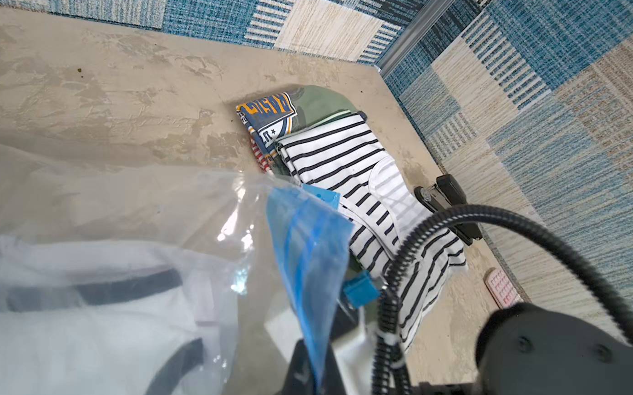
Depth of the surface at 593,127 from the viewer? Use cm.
53.6
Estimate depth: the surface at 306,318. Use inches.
3.7
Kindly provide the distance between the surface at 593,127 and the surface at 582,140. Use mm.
25
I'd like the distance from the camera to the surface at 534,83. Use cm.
58.3
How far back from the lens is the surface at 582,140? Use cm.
55.0
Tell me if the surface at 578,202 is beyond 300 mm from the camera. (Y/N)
Y
